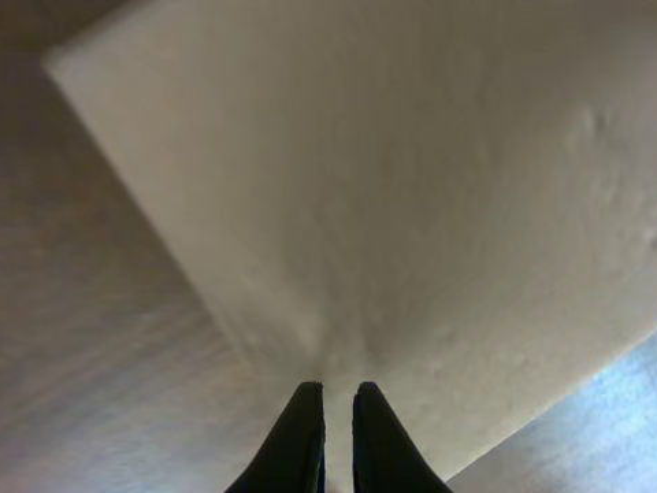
> Does the spot at pixel x=137, y=427 sit beyond the 50 cm mark from the camera? Answer yes or no.
No.
> Distance between the spot at pixel x=137, y=427 and the spot at pixel x=11, y=273 please
Report lengths in centimetres.
9.5
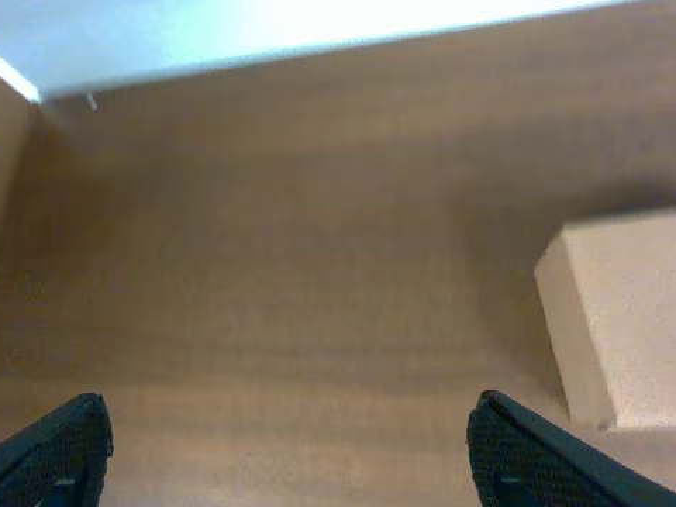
> Does the spot at pixel x=221, y=102 sit beyond the 36 cm mark from the camera? Answer yes or no.
Yes.
> Distance between the spot at pixel x=221, y=102 and the spot at pixel x=334, y=272 please
Report lengths in centimetres.
28.7
